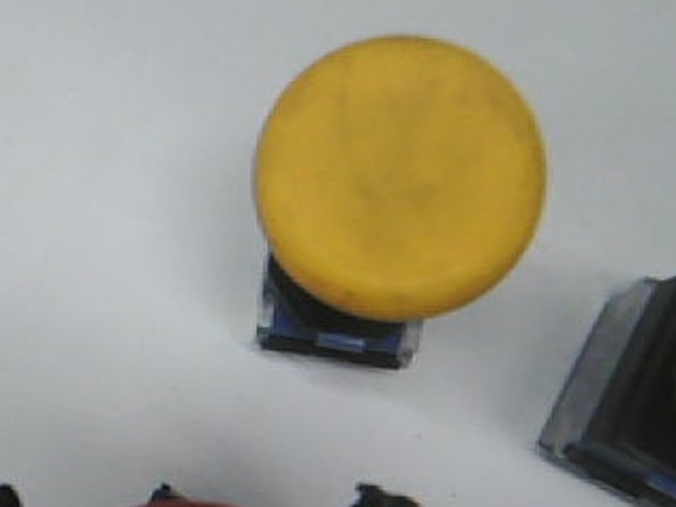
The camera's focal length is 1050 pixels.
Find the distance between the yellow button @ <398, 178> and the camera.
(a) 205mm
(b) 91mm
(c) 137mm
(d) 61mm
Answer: (c)
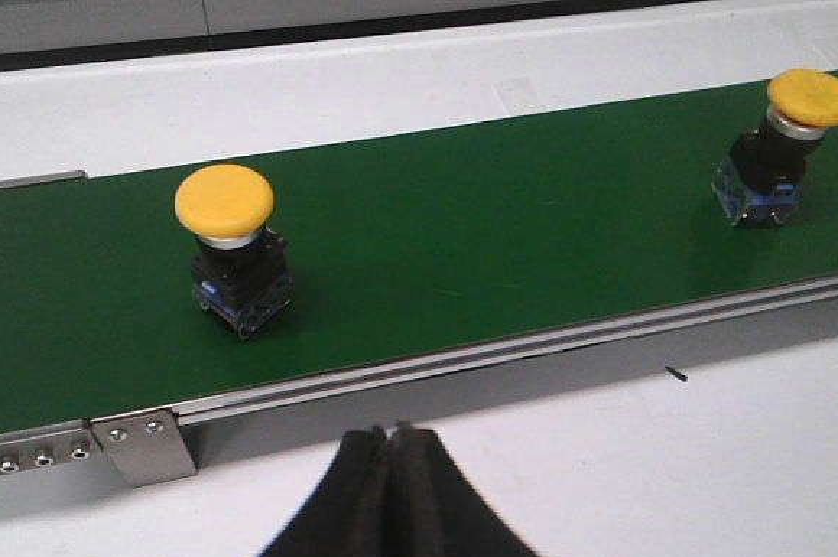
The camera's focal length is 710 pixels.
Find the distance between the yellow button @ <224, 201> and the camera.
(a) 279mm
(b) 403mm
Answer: (a)
